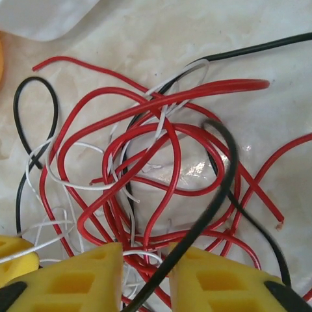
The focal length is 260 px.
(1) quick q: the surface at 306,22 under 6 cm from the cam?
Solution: no
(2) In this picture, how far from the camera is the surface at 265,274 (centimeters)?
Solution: About 6.9 cm from the camera.
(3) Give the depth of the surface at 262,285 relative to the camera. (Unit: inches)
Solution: Somewhere near 2.5 in.
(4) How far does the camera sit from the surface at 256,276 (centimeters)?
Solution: It's 6.7 cm away.
